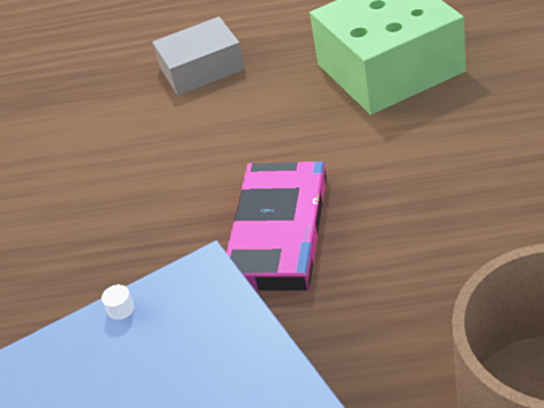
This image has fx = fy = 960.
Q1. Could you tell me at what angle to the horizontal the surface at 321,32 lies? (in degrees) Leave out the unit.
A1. 89

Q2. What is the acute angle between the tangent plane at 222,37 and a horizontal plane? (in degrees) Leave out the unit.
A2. 0

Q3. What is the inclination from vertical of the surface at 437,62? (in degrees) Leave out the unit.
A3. 0

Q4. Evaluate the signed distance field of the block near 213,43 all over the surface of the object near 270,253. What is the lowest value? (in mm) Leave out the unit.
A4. 95

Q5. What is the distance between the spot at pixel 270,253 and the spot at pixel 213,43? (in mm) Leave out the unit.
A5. 174

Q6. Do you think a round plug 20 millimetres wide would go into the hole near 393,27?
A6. no

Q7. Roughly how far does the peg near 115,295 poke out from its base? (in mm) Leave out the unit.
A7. 9

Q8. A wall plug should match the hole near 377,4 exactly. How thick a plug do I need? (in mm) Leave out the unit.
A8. 9

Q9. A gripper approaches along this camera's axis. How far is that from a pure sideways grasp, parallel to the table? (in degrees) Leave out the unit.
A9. 42

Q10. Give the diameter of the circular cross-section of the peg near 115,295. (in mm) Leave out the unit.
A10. 11

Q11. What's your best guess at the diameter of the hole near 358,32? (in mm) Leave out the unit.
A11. 10

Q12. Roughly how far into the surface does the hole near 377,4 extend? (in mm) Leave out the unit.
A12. 5

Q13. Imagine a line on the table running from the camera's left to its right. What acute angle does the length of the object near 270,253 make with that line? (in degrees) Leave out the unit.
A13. 82

